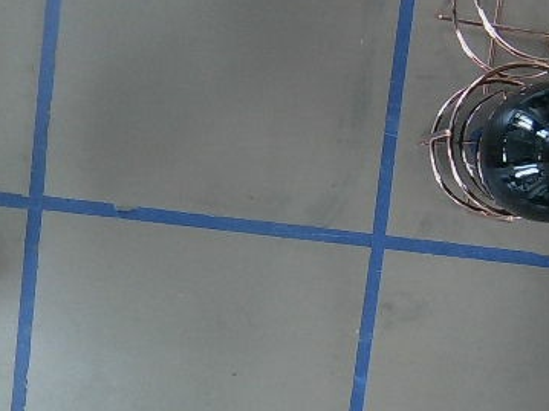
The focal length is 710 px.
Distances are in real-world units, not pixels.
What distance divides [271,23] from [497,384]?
30.7 cm

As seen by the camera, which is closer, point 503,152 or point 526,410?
point 503,152

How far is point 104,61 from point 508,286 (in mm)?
327

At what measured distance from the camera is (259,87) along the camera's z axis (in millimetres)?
509

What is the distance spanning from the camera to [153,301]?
1.698ft

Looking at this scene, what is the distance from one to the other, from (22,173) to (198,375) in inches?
7.41

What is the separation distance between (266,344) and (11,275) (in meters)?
0.19

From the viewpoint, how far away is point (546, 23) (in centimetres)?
49.8

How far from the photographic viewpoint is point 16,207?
1.703 feet

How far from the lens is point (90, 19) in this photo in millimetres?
512

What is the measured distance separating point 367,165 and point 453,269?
0.10 metres

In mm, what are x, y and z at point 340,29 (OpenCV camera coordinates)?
(46, -122, 505)

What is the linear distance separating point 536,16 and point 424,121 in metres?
0.11

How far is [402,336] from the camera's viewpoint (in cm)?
51.0

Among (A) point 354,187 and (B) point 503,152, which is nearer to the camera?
(B) point 503,152

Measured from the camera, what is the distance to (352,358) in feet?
1.68

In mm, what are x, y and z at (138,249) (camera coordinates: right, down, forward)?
(-96, 32, 517)

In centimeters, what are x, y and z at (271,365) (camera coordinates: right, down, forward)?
(-0.2, 11.7, 51.5)

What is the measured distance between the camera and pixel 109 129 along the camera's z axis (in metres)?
0.51

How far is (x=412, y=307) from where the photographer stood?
510mm
